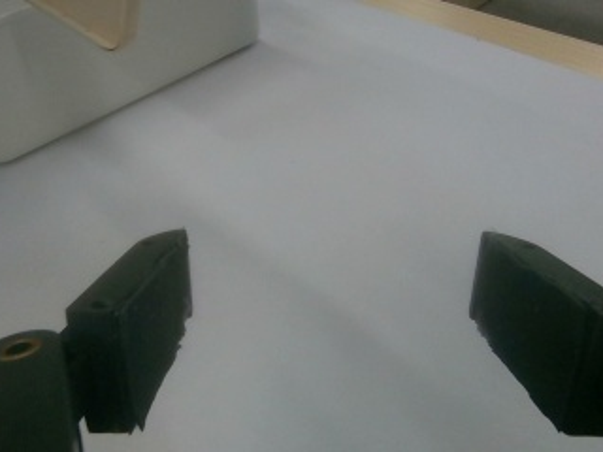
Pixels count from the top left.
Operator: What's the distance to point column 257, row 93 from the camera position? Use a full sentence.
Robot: The distance between the lens and point column 257, row 93 is 33.6 cm.
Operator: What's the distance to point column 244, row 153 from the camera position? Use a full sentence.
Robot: The distance between the lens and point column 244, row 153 is 29.0 cm.
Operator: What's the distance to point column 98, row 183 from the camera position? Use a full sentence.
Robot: The distance between the lens and point column 98, row 183 is 28.2 cm.
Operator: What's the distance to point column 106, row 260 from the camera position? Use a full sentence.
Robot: The distance between the lens and point column 106, row 260 is 23.9 cm.
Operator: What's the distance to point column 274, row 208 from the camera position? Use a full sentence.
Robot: The distance between the lens and point column 274, row 208 is 25.4 cm.
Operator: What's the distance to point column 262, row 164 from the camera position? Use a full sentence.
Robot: The distance between the lens and point column 262, row 164 is 28.1 cm.
